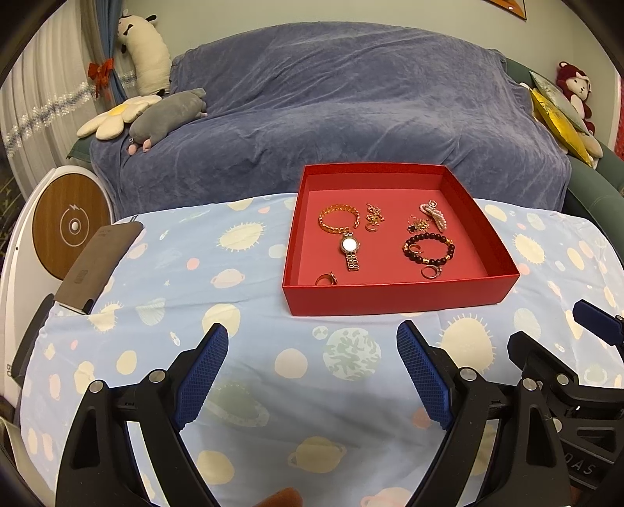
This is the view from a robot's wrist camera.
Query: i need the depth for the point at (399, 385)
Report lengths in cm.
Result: Close to 17.9 centimetres.
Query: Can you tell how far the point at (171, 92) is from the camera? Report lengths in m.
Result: It's roughly 1.023 metres from the lens.
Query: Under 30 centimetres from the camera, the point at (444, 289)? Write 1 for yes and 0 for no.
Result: 1
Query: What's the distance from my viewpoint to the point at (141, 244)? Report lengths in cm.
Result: Close to 33.6 centimetres.
